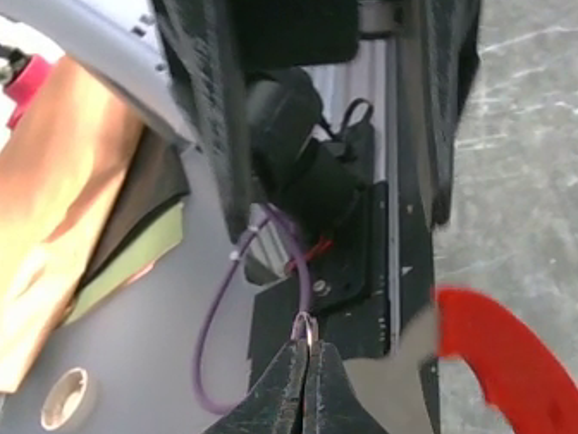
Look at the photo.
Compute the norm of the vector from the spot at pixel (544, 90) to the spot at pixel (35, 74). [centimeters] 114.2
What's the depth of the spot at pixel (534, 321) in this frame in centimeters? 38.4
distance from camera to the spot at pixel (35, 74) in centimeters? 139.1
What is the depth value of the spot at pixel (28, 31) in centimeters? 141.7
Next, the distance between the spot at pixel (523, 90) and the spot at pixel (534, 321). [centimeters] 20.8
